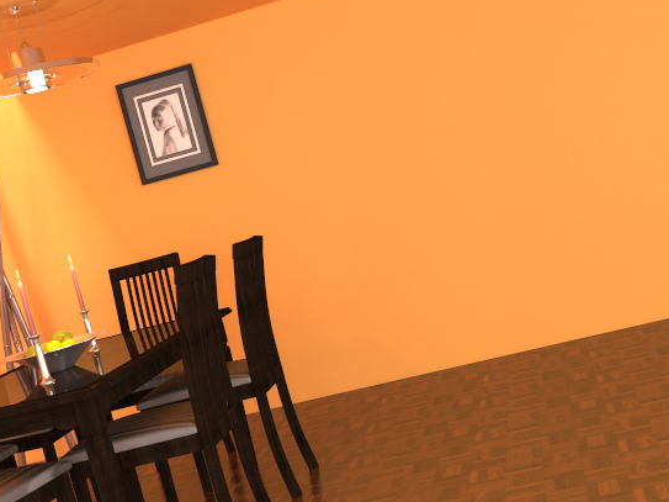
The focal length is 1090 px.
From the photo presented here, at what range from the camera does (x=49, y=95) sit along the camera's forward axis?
489 cm

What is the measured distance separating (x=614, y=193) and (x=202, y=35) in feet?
6.17

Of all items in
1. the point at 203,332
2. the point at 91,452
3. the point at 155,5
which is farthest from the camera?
the point at 155,5

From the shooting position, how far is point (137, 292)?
4.20m

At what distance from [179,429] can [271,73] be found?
228 centimetres

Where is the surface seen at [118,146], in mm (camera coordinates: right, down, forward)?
(-962, -467, 4864)

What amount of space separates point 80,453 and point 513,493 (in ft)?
3.69

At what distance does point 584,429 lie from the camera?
3.26 metres

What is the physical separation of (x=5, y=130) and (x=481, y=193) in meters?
2.16

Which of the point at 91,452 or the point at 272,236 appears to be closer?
the point at 91,452

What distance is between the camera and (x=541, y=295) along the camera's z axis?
4629 mm

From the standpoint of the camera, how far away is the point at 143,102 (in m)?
4.81

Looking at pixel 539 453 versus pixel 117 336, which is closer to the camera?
pixel 539 453

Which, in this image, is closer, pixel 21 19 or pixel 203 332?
pixel 203 332

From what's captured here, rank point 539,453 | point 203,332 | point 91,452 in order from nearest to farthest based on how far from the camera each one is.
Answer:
point 91,452, point 203,332, point 539,453

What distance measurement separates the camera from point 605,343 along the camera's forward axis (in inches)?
173

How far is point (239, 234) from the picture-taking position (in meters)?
4.82

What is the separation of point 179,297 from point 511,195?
2.19 meters

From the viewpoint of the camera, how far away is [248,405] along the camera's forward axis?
4.89 metres

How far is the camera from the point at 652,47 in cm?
445

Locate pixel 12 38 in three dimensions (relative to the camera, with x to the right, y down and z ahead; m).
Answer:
(-1.18, -0.78, 4.01)

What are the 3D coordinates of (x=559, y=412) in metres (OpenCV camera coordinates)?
(0.73, 0.52, 3.53)

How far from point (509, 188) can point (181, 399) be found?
73.5 inches
